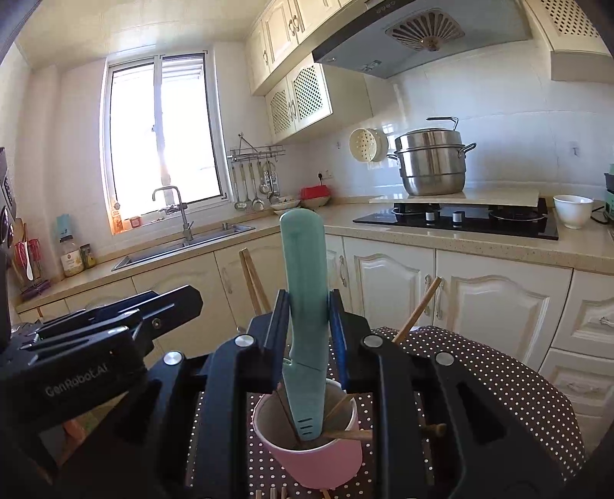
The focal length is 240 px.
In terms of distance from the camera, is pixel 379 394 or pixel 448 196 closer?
pixel 379 394

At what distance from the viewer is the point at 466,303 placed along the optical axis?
0.54 meters

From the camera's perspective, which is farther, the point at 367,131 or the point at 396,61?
the point at 367,131

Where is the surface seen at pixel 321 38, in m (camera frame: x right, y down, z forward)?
(0.070, -1.082, 0.960)

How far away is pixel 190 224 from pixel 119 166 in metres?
0.77

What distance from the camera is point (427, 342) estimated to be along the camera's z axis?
12.76 inches

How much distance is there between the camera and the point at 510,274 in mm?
413

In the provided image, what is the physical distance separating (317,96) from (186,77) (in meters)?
1.21

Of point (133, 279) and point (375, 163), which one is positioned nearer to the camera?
point (133, 279)

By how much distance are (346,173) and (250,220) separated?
0.78 meters

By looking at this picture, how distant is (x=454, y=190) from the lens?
75.5 cm

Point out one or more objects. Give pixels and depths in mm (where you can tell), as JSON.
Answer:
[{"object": "dotted tabletop", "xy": [499, 384]}, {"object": "teal knife", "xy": [305, 307], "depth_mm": 115}, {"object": "pink cup", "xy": [307, 449]}]

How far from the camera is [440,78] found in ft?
2.79

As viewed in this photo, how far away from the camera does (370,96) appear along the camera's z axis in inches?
49.61

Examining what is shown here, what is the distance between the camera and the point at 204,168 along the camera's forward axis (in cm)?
163.5

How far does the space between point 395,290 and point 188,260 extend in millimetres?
897

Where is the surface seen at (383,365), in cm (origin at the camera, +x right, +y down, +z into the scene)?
(2.4, 4.1, 6.5)

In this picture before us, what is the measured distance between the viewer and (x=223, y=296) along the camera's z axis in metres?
1.11
